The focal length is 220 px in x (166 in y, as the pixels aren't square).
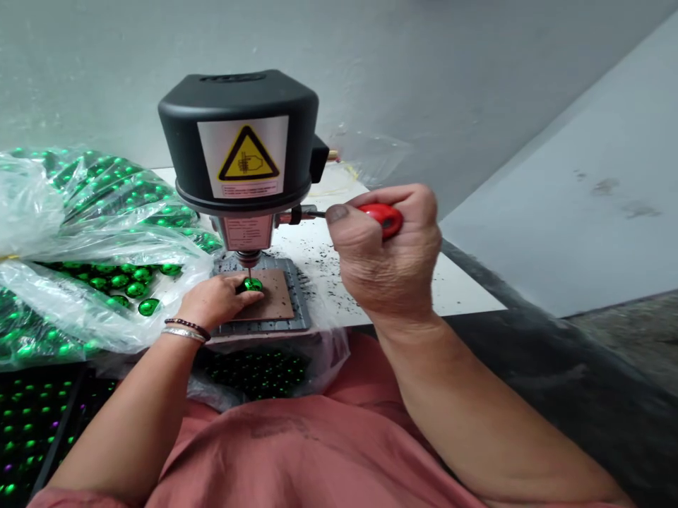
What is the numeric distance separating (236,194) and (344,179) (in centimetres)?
67.0

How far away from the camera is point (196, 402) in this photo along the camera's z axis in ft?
1.08

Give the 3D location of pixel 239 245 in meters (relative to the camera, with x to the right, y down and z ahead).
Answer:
(-0.085, -0.010, 0.185)

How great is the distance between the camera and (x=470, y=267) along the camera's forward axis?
1.62 m

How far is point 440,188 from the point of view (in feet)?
4.37

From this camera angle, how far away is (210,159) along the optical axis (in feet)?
0.30

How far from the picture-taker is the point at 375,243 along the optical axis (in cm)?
13.9

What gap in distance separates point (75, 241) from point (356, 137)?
0.82 m

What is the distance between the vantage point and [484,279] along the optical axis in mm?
1521

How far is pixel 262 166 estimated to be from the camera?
10.3 centimetres

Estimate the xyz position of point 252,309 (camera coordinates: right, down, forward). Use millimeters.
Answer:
(-119, 110, 307)

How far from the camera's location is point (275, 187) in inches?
4.60

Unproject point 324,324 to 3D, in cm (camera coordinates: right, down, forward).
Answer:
(-2.0, 14.0, 35.3)

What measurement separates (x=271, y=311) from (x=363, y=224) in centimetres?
24.5

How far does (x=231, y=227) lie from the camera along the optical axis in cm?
15.9
